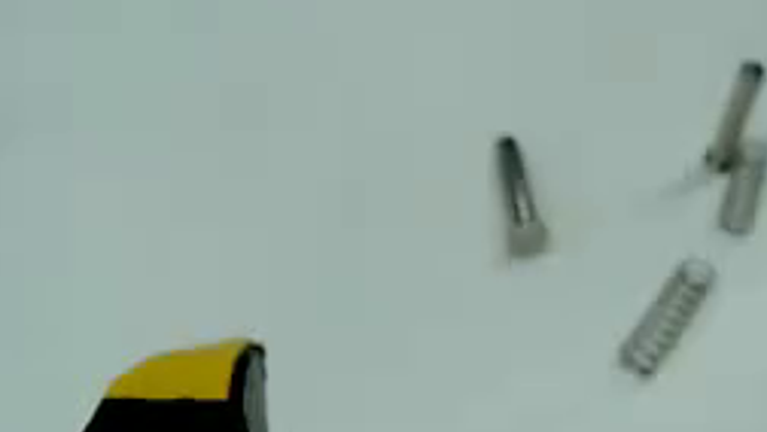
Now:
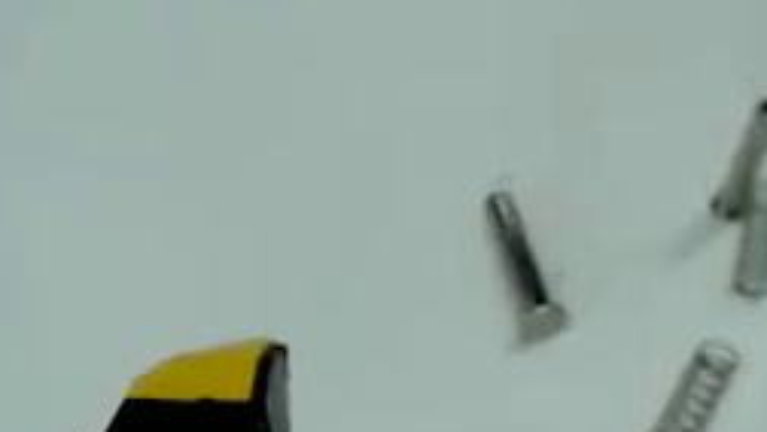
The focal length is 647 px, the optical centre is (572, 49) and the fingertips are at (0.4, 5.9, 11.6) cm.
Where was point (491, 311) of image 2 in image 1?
[490, 234]
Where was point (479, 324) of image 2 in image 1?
[484, 242]
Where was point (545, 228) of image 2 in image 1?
[545, 170]
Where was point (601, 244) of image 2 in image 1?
[596, 186]
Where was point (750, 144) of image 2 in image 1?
[735, 102]
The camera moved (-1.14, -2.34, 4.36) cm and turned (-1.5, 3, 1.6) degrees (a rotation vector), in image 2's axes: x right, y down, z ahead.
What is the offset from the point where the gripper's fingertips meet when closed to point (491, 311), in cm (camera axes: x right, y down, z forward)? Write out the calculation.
Match in image 1: (490, 234)
Lens distortion: too large to triangulate
Depth by eye ≈ 21.0 cm
Right of the camera ≈ -2.8 cm
Down from the camera ≈ 9.1 cm
From the fingertips = (right, down, depth) - fingertips = (-2.8, 9.1, 21.0) - (0.4, 5.9, 11.6) = (-3.2, 3.2, 9.4) cm
Between the fingers? no
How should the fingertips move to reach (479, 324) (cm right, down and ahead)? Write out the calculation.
Match in image 1: (484, 242)
Lens distortion: too large to triangulate
Depth by eye ≈ 20.5 cm
Right of the camera ≈ -3.2 cm
Down from the camera ≈ 9.4 cm
From the fingertips = (right, down, depth) - fingertips = (-3.2, 9.4, 20.5) - (0.4, 5.9, 11.6) = (-3.6, 3.5, 8.9) cm
Between the fingers? no
